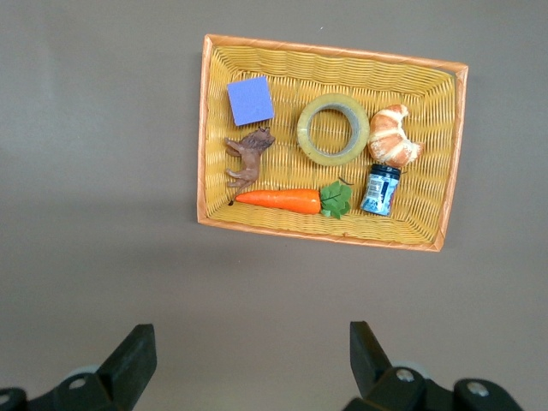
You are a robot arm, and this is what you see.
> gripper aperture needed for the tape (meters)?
approx. 0.112 m
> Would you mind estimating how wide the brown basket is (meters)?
approx. 0.395 m
